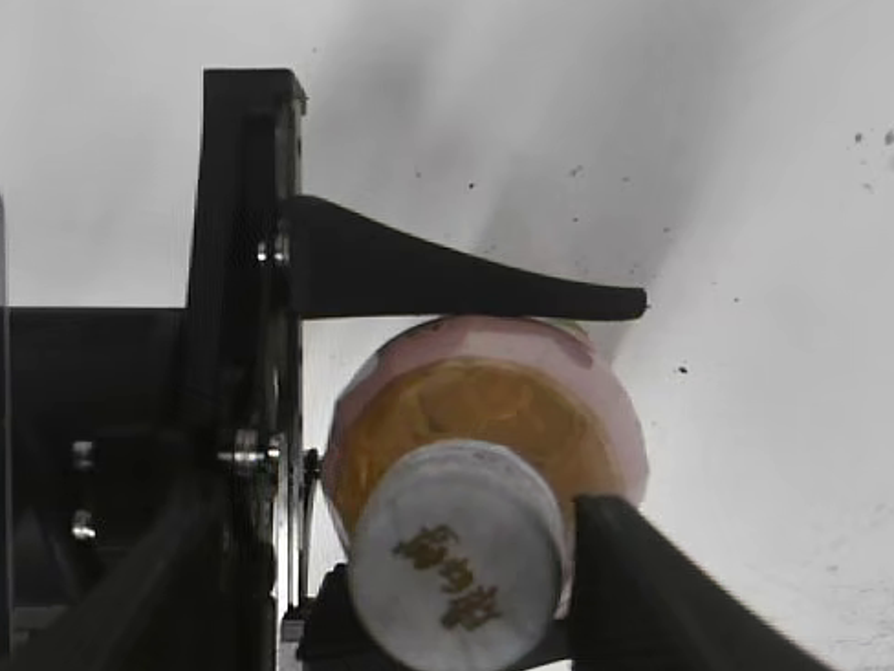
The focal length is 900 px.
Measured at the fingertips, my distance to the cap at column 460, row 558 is 1.0 cm.
